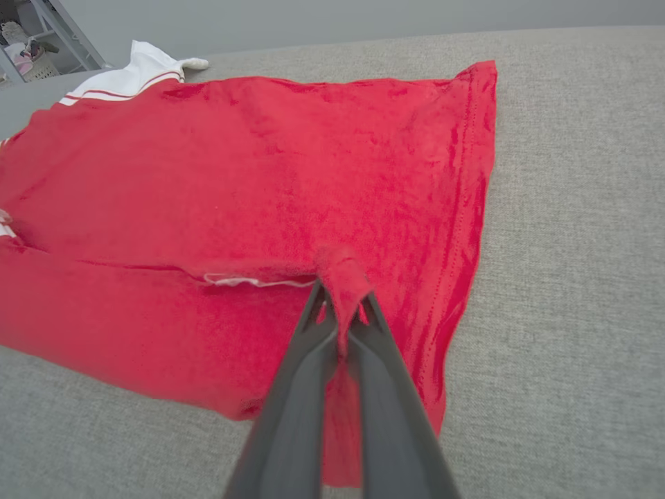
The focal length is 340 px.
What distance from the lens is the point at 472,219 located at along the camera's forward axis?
6.90 inches

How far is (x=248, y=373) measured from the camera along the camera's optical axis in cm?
15.7

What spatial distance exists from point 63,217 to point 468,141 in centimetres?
28.6

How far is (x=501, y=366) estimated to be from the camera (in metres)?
0.144

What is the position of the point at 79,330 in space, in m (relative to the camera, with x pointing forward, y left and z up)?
(0.186, 0.142, -0.046)

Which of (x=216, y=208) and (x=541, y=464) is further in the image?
(x=216, y=208)

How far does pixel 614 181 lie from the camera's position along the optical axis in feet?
0.588

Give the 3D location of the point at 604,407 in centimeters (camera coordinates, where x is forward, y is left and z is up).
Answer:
(12.9, -10.5, -6.1)

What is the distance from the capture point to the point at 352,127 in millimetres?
236

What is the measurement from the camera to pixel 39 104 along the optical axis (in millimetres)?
392

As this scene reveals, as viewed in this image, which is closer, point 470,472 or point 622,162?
point 470,472

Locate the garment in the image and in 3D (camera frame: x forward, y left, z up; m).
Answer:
[246, 180], at (0.224, 0.057, 0.046)

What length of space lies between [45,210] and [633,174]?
390mm

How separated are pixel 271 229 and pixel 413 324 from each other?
94 millimetres

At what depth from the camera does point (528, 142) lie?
0.671 feet

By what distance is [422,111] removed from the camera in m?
0.222

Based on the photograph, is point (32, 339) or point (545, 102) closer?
point (32, 339)

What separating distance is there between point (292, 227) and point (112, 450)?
143mm
